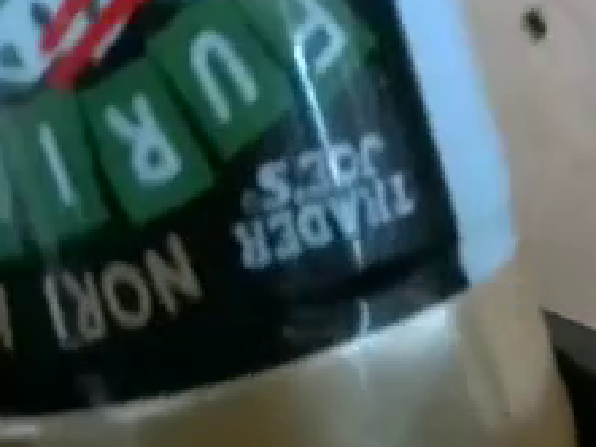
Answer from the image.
### What's the camera's distance to the point at (562,321)?
A. 21.4 centimetres B. 9.9 centimetres
B

### What depth would a depth sensor at the camera report for the point at (176,205)?
A. 3.1 centimetres B. 0.8 centimetres C. 6.2 centimetres D. 1.5 centimetres
C

### How far do you reckon the furikake jar seen at (149,109) is from the point at (176,205)?
0.7 centimetres

### The point at (168,200) and the point at (357,262): distance?
1.5 centimetres

### Quick check: how far is the point at (400,278) from the point at (182,230)?
1.7 centimetres

### Depth of the furikake jar seen at (149,109) from the viewer?
A. 1.1 centimetres B. 2.0 centimetres C. 3.5 centimetres D. 6.1 centimetres
D

### Guess how far the point at (168,200) is from the lens.
A. 3.2 centimetres B. 12.1 centimetres C. 1.6 centimetres D. 6.2 centimetres
D

### need distance the point at (562,321) to the point at (152,90)
A. 12.3 centimetres B. 26.6 centimetres C. 2.6 centimetres D. 5.7 centimetres
D

